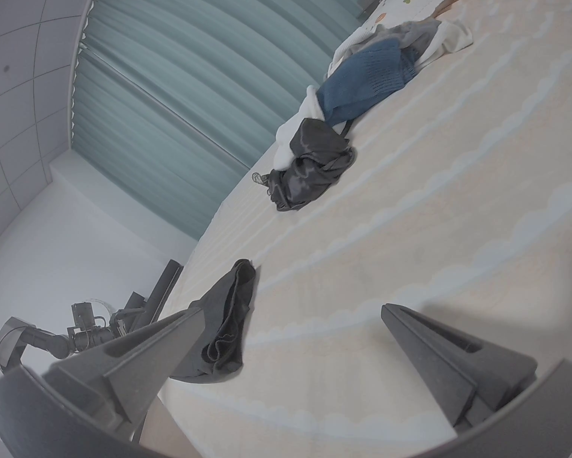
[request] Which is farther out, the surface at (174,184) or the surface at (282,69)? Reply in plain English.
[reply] My answer is the surface at (174,184).
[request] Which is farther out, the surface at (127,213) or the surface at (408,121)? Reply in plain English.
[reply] My answer is the surface at (127,213).
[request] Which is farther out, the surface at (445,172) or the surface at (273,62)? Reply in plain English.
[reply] My answer is the surface at (273,62).
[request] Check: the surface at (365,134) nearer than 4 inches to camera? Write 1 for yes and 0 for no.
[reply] 0
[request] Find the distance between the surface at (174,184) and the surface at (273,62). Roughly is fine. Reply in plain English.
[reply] Straight line: 68 inches.
